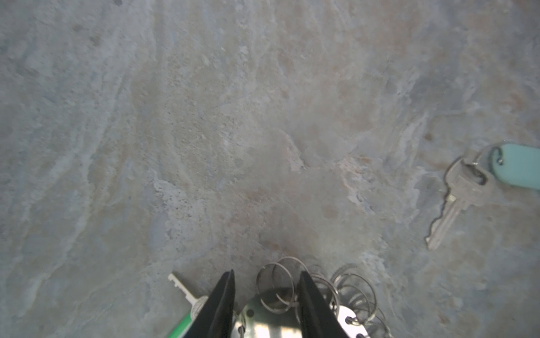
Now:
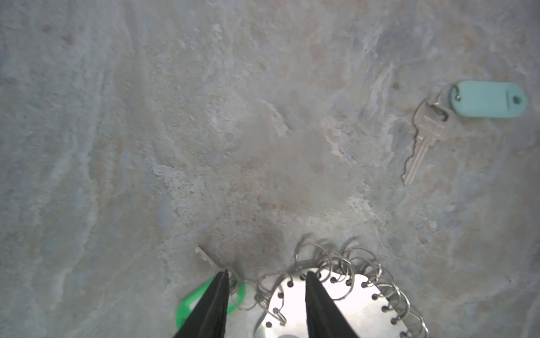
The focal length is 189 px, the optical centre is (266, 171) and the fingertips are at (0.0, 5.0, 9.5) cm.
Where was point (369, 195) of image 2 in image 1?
[385, 253]
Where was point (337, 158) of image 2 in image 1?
[353, 205]
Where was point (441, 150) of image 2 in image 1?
[475, 217]
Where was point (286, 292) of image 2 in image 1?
out of view
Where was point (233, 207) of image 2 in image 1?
[231, 239]
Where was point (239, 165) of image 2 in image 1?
[244, 194]
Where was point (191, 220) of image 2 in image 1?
[183, 245]
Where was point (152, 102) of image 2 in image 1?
[164, 114]
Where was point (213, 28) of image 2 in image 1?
[240, 50]
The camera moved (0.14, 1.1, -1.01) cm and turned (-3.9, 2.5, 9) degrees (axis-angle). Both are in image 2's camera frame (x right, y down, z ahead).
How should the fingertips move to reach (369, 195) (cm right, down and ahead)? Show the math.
Same point in image 1: (385, 253)
Lens distortion: small, but non-square pixels can throw off triangulation
Depth by eye ≈ 12.3 cm
Right of the camera ≈ 6.7 cm
Down from the camera ≈ 1.4 cm
Offset = (right, down, depth) - fingertips = (6.7, 1.4, 12.3) - (0.0, 5.0, 9.5) = (6.7, -3.6, 2.8) cm
If I closed now, would that point be between the fingertips? no
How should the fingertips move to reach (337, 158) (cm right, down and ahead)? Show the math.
Same point in image 1: (353, 205)
Lens distortion: small, but non-square pixels can throw off triangulation
Depth by eye ≈ 12.2 cm
Right of the camera = (x - centre x) × depth / focal length = (337 - 266) × 12.2 / 189 = 4.6 cm
Down from the camera = (y - centre y) × depth / focal length = (158 - 171) × 12.2 / 189 = -0.8 cm
Offset = (right, down, depth) - fingertips = (4.6, -0.8, 12.2) - (0.0, 5.0, 9.5) = (4.6, -5.8, 2.7) cm
If I closed now, would that point be between the fingertips? no
